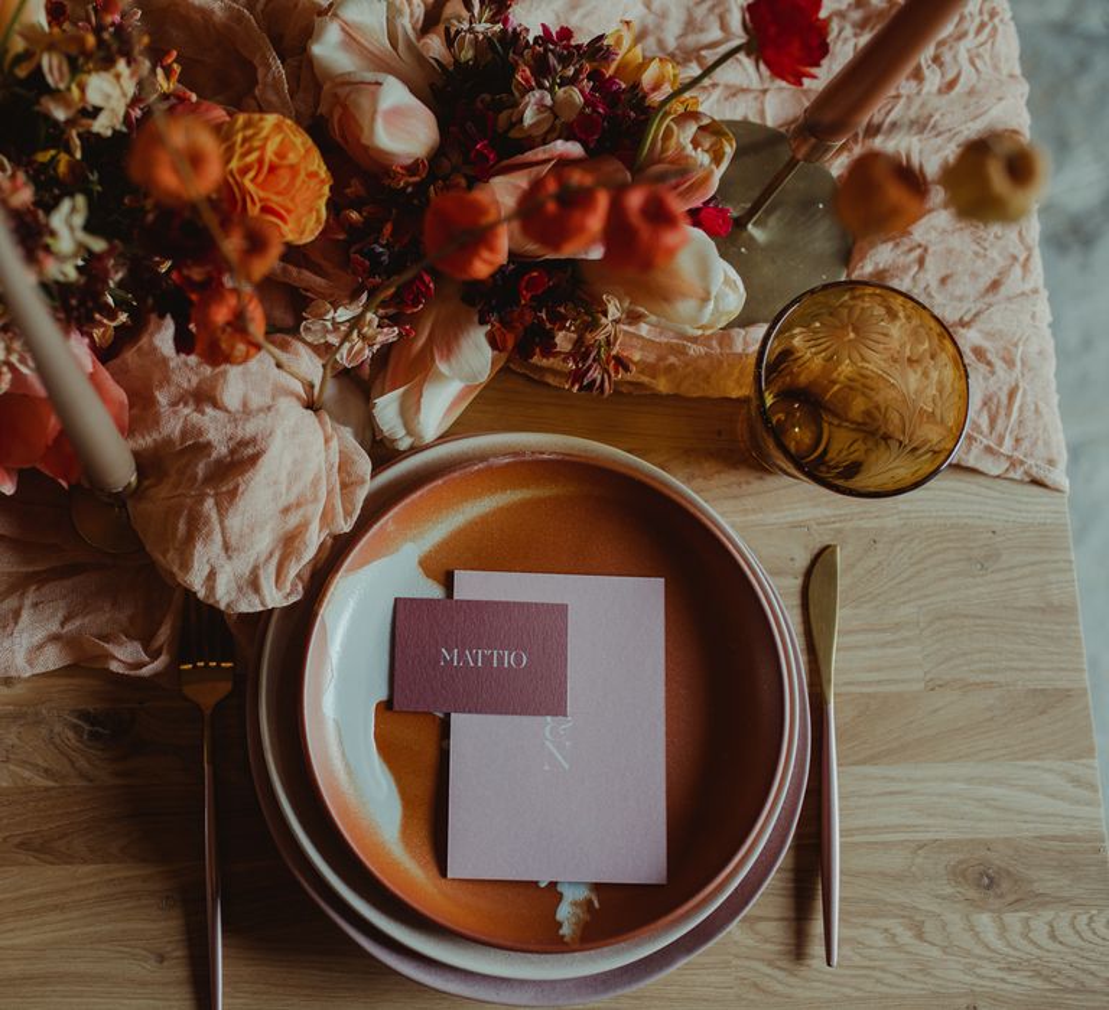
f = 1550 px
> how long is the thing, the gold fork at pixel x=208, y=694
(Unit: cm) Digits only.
20.4
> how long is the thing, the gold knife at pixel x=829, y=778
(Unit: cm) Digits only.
21.9
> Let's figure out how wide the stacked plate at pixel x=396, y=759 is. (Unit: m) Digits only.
0.276
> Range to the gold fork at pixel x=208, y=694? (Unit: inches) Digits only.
30.0
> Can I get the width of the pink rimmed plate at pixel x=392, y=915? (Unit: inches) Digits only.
10.4
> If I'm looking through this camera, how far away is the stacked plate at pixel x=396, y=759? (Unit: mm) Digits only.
761
